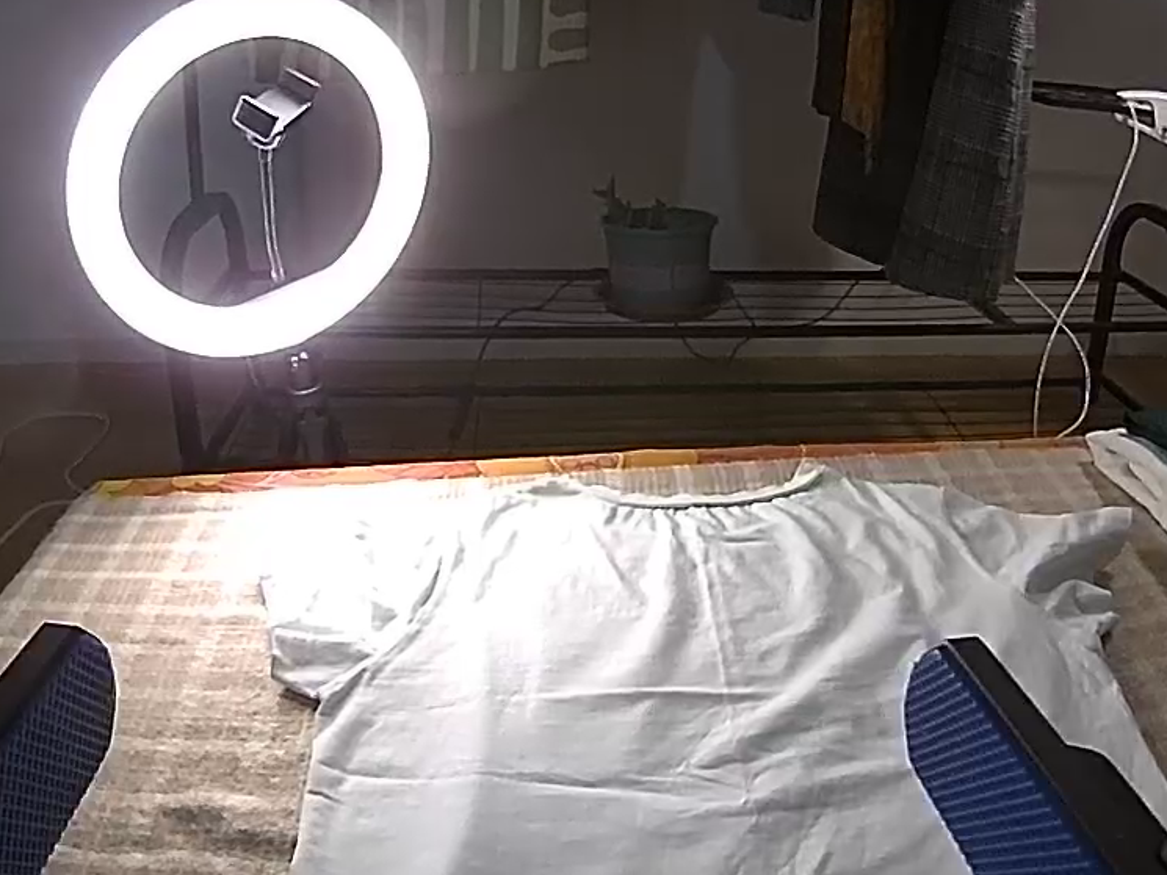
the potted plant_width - 0.135 metres
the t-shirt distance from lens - 0.352 metres
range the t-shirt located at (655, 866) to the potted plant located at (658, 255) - 0.906 metres
